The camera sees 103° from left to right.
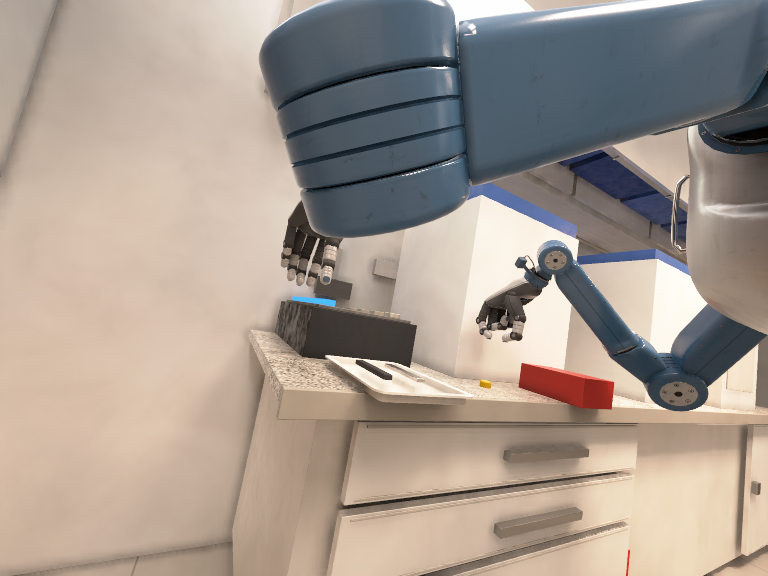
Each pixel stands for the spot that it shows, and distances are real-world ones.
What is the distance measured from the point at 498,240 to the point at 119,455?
1521mm

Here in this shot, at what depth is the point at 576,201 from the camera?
181.3 centimetres

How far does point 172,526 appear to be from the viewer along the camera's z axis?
3.733ft

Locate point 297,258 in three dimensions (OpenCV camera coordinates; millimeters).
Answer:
(-210, -72, 736)

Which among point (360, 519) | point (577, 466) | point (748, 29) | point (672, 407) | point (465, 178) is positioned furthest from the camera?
point (577, 466)

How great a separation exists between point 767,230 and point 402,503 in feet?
2.450

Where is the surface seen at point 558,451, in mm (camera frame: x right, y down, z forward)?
(493, 462, 859)

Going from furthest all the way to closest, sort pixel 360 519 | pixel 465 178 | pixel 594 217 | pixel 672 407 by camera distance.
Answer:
pixel 594 217, pixel 672 407, pixel 360 519, pixel 465 178

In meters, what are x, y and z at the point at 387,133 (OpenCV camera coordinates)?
(0.002, -0.074, 0.146)

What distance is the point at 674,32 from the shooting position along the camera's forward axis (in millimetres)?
206

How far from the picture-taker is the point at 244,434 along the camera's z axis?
125.2cm

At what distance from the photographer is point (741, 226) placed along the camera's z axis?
0.376m

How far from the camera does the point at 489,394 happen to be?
0.772 m

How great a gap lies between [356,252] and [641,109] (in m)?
1.310

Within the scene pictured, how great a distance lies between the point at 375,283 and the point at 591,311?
3.131 feet

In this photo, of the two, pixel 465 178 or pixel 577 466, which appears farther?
pixel 577 466

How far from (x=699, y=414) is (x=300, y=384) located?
1629mm

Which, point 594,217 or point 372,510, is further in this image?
point 594,217

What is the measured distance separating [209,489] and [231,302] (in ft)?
2.417

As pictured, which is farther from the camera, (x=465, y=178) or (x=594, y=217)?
(x=594, y=217)

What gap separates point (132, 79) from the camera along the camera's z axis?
3.596ft

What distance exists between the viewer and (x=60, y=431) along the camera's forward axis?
1.001 meters

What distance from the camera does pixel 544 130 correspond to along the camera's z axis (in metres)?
0.191
